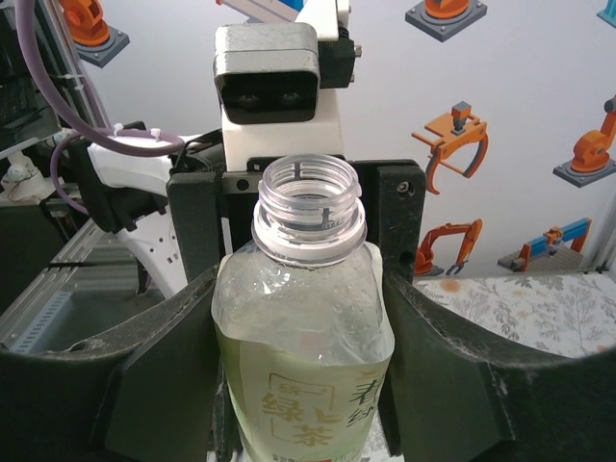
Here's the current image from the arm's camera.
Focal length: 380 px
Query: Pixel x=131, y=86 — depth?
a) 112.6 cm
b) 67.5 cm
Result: b
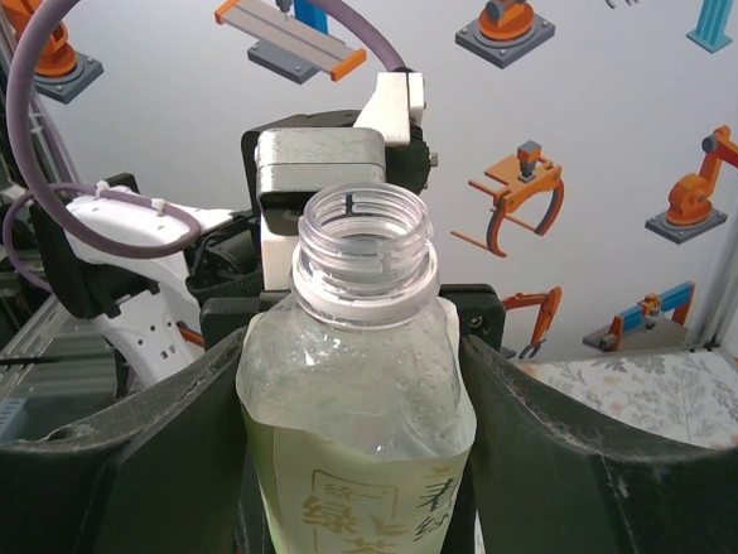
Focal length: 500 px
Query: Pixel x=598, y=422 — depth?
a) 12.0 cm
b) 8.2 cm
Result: b
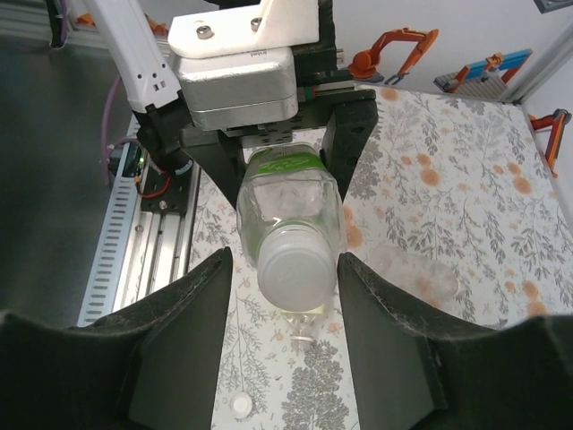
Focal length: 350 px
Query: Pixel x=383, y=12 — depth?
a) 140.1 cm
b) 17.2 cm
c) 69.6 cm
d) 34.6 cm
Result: c
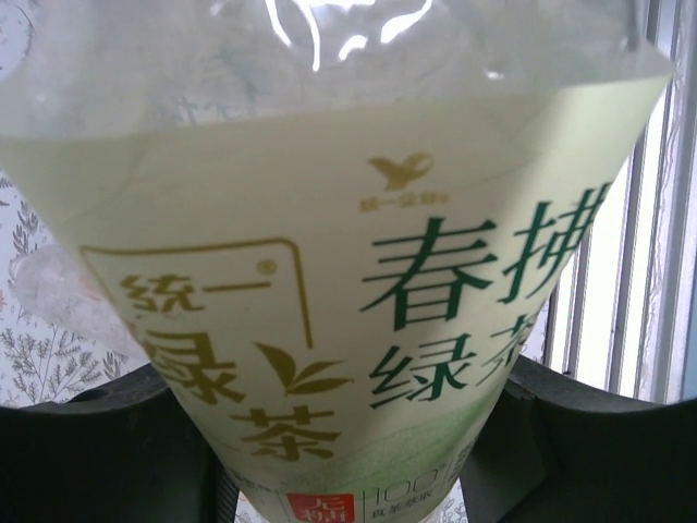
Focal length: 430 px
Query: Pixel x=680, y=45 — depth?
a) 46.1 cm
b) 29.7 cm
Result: b
